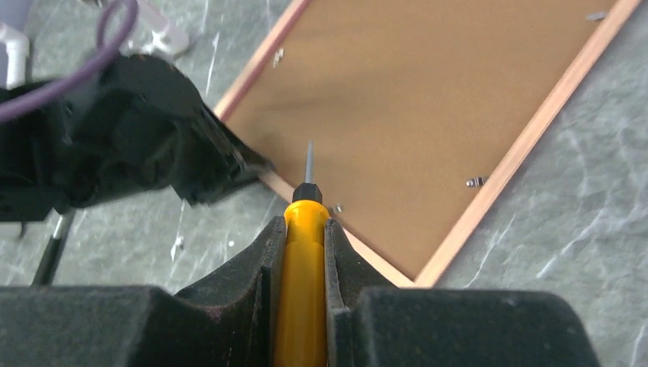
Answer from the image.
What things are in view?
A screwdriver held by a gripper, a brown panel with a light wooden frame, some small metal screws, a black robotic-looking part, a purple cable and a grey marbled surface.
How far does the spot at x=83, y=237 sit from the yellow-handled screwdriver located at x=301, y=271? Report lengths in cm. Reply in plain English.
Roughly 54.4 cm in a straight line.
Checking: how far is the spot at x=472, y=80 from my camera right now? Report lengths in cm. Reply in plain English.
Roughly 36.8 cm.
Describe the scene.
A dark gripper holds a screwdriver pointing toward a brown panel edged with light wood. Small metal screws stick out near the frame, and a black device with a purple cable reaches in from the left. Everything is above a grey marbled surface.
How much larger is the depth of the spot at x=531, y=35 than that of the yellow-handled screwdriver located at x=301, y=271? Report lengths in cm. Reply in plain English.
24.5 cm.
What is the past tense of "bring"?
The past tense of "bring" is "brought".
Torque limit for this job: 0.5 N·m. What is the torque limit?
The torque limit is 0.5 N·m.
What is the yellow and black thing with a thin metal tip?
A screwdriver
